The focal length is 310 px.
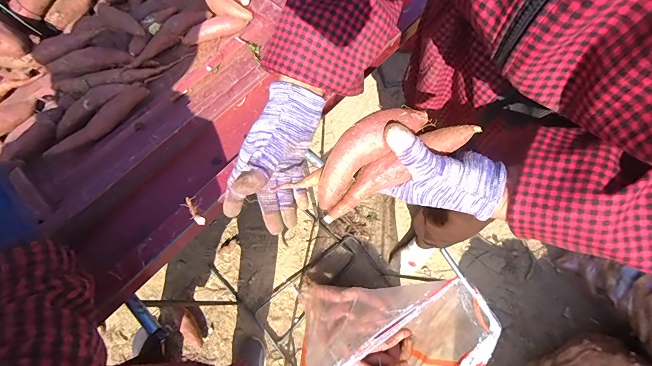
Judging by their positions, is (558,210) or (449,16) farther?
(449,16)

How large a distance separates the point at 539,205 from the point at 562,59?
0.119 metres

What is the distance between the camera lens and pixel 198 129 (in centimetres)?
61.0

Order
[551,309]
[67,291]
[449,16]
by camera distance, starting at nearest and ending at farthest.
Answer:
[67,291], [449,16], [551,309]

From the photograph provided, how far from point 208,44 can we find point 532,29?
654mm

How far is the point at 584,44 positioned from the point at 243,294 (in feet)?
3.931

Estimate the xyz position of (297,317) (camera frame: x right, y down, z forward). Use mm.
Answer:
(-106, 495, 1152)

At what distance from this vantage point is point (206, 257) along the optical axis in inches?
48.60

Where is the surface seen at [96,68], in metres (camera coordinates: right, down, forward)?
(-0.459, -0.230, 0.627)

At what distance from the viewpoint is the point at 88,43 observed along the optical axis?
633 millimetres

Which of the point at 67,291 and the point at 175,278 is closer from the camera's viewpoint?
the point at 67,291

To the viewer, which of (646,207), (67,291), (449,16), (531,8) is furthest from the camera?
(449,16)

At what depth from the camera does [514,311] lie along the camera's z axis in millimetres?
1118

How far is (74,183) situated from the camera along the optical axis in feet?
1.913

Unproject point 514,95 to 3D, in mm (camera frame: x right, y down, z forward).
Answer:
(221, -103, 368)

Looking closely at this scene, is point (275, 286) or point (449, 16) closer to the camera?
point (449, 16)

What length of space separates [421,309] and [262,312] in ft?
2.675

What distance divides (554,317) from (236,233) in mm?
1225

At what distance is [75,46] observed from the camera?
62.4 centimetres

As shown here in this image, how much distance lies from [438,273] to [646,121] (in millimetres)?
1086

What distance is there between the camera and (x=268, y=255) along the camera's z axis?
1244mm

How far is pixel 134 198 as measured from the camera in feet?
1.995

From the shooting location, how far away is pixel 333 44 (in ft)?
0.995
